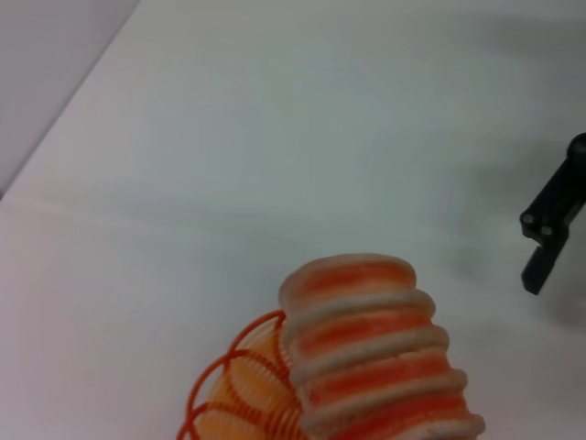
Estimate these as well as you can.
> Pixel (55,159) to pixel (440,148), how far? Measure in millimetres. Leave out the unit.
299
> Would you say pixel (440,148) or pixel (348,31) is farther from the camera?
pixel (348,31)
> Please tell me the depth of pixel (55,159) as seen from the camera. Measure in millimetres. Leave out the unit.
449
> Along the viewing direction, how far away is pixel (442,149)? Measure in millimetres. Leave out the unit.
404
